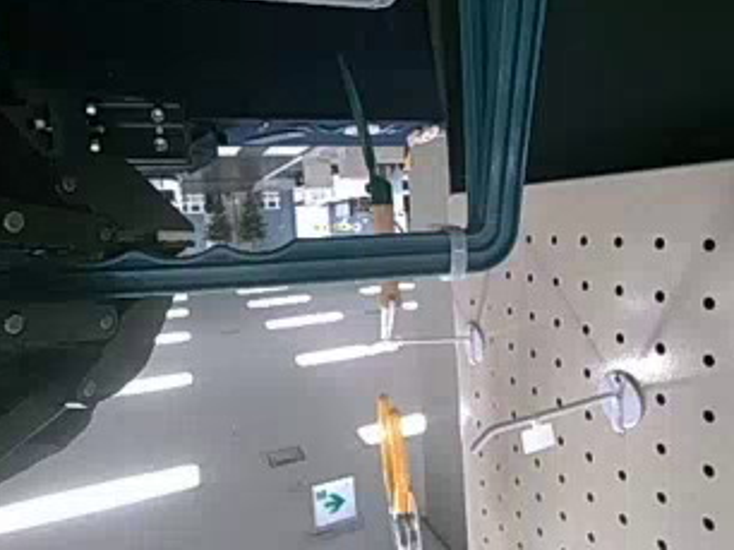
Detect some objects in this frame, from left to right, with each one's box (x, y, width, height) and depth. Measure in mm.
- green exit sign: [312, 476, 45, 55]; 3020 mm
- metal pegboard hook: [470, 370, 175, 84]; 309 mm

